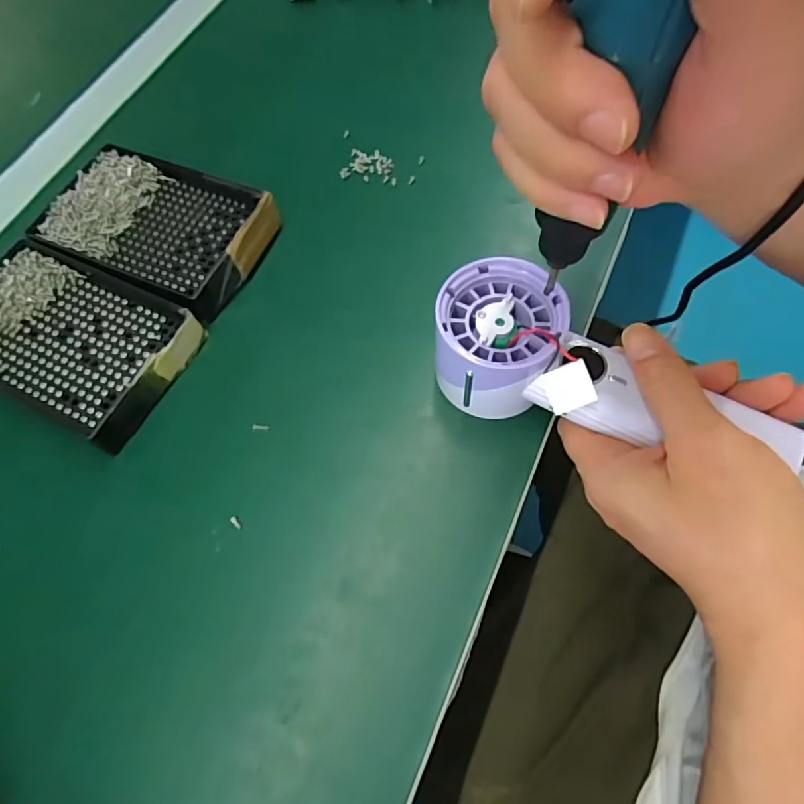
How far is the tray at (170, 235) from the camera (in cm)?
34.0
